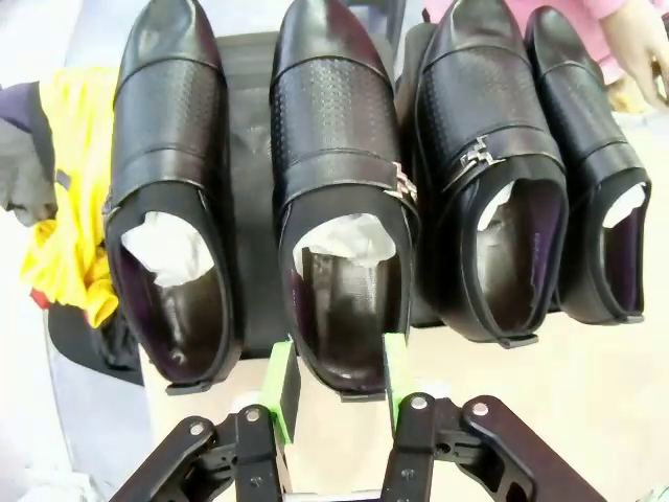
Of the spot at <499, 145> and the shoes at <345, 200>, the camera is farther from the spot at <499, 145>.
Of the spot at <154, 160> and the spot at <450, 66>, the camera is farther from the spot at <450, 66>.
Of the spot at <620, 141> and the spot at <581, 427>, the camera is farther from the spot at <581, 427>.
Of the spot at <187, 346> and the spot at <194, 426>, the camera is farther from the spot at <187, 346>.
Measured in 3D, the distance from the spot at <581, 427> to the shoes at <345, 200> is 44 centimetres.
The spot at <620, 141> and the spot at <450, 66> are 14 centimetres apart.
